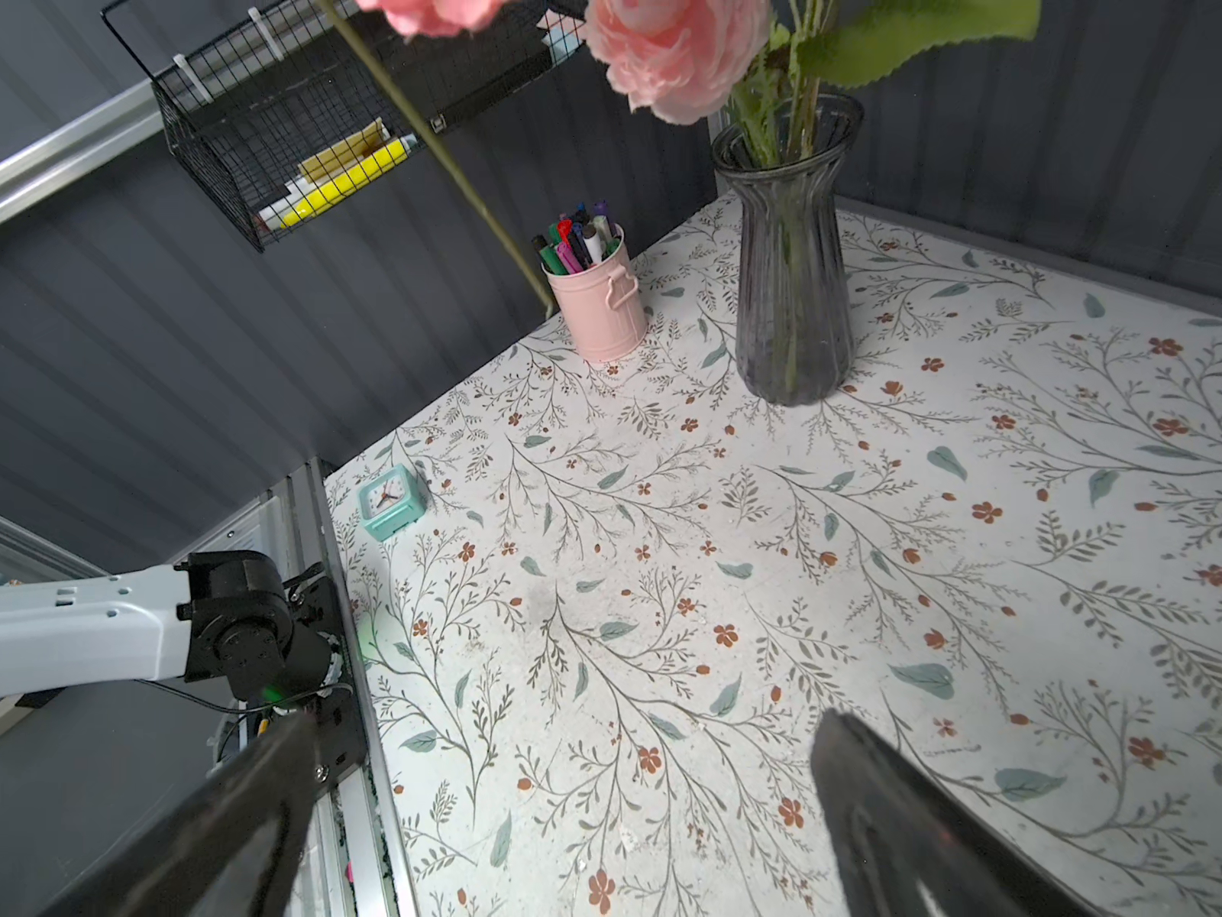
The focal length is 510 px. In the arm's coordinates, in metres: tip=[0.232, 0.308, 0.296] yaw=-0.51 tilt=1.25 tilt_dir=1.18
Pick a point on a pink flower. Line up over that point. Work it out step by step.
Pink flower: pixel (680, 49)
Going straight down, the gripper lands at: (737, 900)
Error right in the image ≈ 0.056 m, after correcting for the viewing angle (in raw pixels, the point is left of the landing spot)
Error up in the image ≈ 0.208 m
Image right, in the arm's axes = (cos(yaw), sin(yaw)) = (cos(-0.51), sin(-0.51)) = (0.873, -0.488)
Image up, in the arm's axes = (-sin(yaw), cos(yaw)) = (0.488, 0.873)
Move = error right × image right + error up × image up = 0.056 × (0.873, -0.488) + 0.208 × (0.488, 0.873) = (0.150, 0.154) m
Target = tip + move = (0.232, 0.308) + (0.150, 0.154) = (0.382, 0.462) m
Length of the move = √(0.150² + 0.154²) = 0.215 m
Already lined up (within 0.02 m)? 0.215 ≥ 0.02, so no
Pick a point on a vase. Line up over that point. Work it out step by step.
Vase: pixel (791, 338)
Going straight down, the gripper lands at: (737, 900)
Error right in the image ≈ 0.121 m
Error up in the image ≈ 0.329 m
Image right, in the arm's axes = (cos(yaw), sin(yaw)) = (cos(-0.51), sin(-0.51)) = (0.873, -0.488)
Image up, in the arm's axes = (-sin(yaw), cos(yaw)) = (0.488, 0.873)
Move = error right × image right + error up × image up = 0.121 × (0.873, -0.488) + 0.329 × (0.488, 0.873) = (0.266, 0.228) m
Target = tip + move = (0.232, 0.308) + (0.266, 0.228) = (0.498, 0.536) m
Length of the move = √(0.266² + 0.228²) = 0.350 m
Already lined up (within 0.02 m)? 0.350 ≥ 0.02, so no
